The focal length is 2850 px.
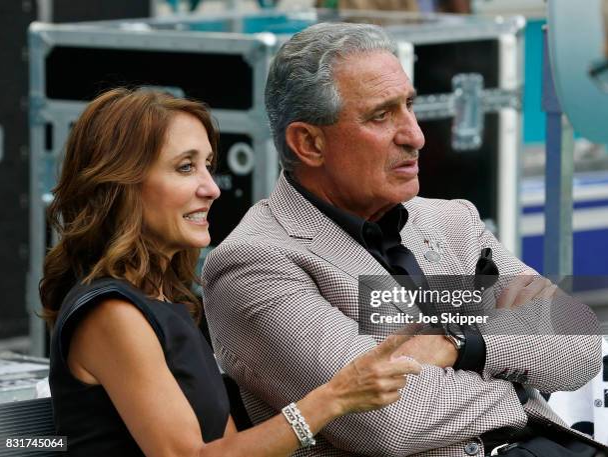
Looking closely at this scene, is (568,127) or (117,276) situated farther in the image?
(568,127)

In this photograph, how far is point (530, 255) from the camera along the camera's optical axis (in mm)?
15039

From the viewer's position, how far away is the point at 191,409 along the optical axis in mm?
5078

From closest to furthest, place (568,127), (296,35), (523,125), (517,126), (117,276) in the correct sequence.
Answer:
(117,276) → (296,35) → (568,127) → (517,126) → (523,125)

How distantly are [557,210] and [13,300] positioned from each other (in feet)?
23.2

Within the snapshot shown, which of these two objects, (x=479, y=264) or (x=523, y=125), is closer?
(x=479, y=264)

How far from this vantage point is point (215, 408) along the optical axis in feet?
17.6

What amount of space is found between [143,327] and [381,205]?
1.40 meters

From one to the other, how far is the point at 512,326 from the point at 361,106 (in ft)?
1.91

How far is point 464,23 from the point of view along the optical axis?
1233cm

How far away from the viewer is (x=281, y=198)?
6.35m

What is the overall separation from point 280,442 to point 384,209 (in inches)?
61.0

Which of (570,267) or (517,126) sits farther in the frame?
(517,126)

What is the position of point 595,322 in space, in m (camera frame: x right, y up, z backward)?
(0.67, -0.22, -6.57)

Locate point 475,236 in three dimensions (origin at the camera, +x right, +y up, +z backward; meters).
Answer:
(0.41, -0.02, -6.81)

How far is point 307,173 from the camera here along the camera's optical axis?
6418 millimetres

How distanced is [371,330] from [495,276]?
0.65 metres

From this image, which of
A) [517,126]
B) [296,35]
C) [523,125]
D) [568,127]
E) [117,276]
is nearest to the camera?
[117,276]

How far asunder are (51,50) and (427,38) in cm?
156

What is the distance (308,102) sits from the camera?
6.25 m

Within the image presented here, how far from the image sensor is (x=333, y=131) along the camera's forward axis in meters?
6.28

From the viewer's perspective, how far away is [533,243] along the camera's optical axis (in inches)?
595

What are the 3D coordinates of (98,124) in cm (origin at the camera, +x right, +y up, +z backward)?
(-39, 20, -541)
